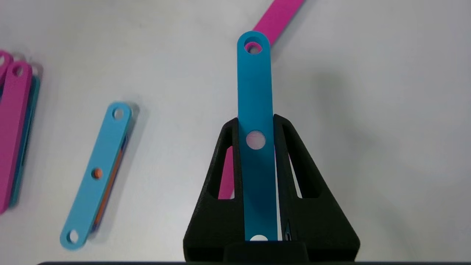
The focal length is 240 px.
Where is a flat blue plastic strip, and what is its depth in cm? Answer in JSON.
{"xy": [255, 110], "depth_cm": 12.3}
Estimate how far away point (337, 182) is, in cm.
18.6
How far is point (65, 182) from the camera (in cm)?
20.0
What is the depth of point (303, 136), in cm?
19.2
